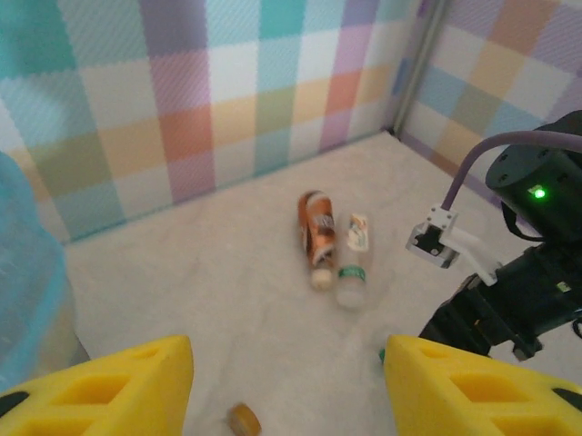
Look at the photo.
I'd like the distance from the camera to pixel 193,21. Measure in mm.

480

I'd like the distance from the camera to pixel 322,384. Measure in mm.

447

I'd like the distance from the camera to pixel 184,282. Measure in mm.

532

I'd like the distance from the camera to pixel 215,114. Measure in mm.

599

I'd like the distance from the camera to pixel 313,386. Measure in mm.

444

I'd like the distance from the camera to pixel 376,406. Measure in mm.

435

